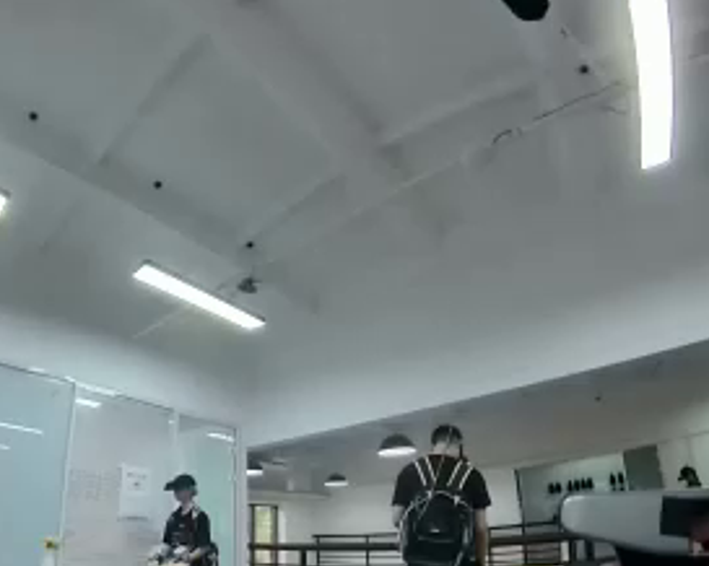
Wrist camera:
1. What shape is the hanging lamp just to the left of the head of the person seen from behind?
It is shaped like a dome.
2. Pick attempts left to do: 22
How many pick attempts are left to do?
There are 22 pick attempts left to do.
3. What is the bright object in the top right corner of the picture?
It is a long ceiling light that is switched on.
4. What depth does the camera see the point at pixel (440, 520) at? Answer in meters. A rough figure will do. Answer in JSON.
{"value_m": 1.7}
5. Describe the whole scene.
The view looks up into an indoor space with a white ceiling and several lights. Two people in dark clothes are near the bottom, one seen from behind with a bag on their back and the other wearing a cap in front of glass panels. Railings and hanging lamps can be seen farther back.
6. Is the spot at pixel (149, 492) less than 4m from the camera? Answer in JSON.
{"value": true}
